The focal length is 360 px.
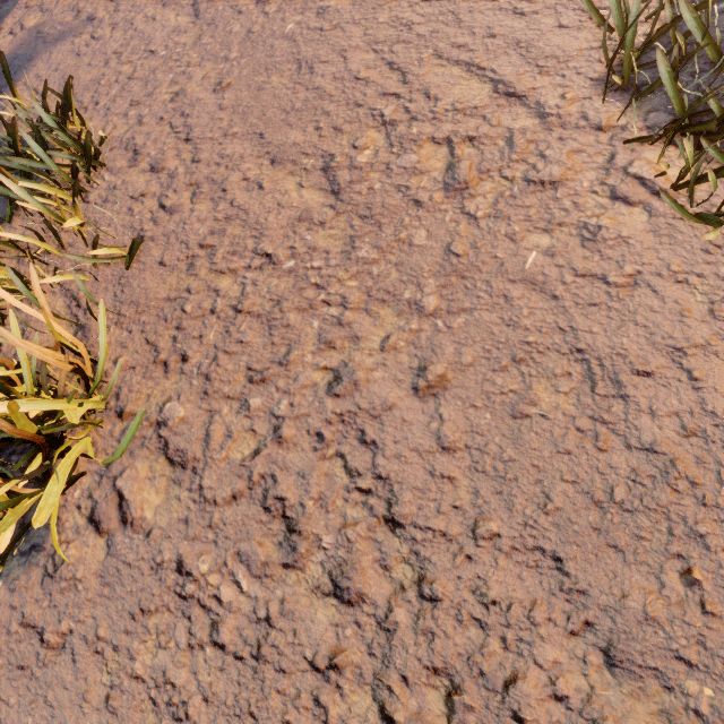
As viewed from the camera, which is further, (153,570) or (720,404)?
(153,570)

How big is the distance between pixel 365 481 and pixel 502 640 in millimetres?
1265

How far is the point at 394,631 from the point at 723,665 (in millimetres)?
1832

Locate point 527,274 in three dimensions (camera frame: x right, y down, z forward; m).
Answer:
(1.33, -0.70, 2.91)

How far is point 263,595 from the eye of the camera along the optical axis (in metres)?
2.55

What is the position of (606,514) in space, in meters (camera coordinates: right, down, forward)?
(1.55, 0.96, 2.29)

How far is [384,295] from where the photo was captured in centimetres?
310

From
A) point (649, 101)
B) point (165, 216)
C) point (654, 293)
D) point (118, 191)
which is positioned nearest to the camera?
point (654, 293)

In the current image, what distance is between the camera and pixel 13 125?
438 cm

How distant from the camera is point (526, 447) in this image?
8.16 feet

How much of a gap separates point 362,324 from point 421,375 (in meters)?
0.66

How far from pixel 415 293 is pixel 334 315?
0.72m

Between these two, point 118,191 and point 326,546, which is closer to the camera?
point 326,546

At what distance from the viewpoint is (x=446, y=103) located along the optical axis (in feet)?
12.7

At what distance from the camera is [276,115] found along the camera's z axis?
14.4 feet

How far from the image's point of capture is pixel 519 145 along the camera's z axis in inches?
135

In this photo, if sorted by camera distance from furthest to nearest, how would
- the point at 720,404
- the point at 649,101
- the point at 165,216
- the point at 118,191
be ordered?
the point at 118,191 → the point at 165,216 → the point at 649,101 → the point at 720,404

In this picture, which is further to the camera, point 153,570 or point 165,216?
point 165,216

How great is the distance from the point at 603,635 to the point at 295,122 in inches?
212

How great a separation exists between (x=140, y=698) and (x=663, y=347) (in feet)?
14.3

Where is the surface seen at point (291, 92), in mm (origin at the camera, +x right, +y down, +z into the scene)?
(-882, -3366, 4516)

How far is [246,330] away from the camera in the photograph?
3232 millimetres

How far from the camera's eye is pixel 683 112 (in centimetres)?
302
